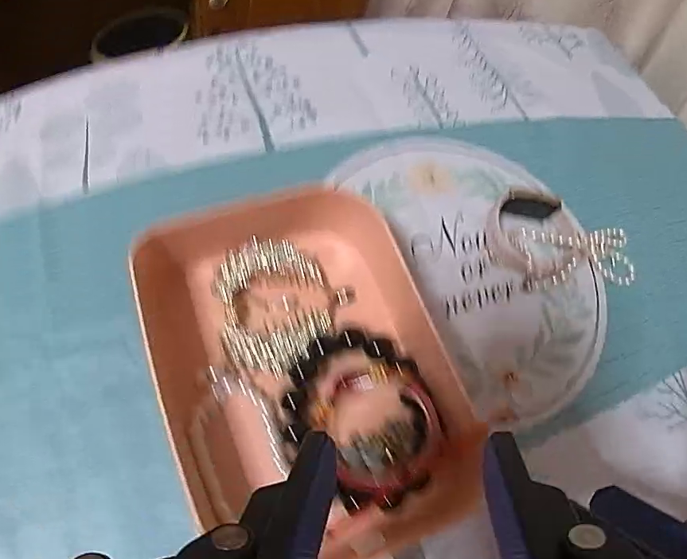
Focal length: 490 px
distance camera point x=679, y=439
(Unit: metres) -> 0.26 m
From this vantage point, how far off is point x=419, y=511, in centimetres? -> 21 cm
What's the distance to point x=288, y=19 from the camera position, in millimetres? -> 899 mm
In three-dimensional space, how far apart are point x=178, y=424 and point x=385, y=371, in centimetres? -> 11 cm
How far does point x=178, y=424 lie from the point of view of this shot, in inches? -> 8 in
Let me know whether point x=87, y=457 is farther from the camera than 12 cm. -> yes
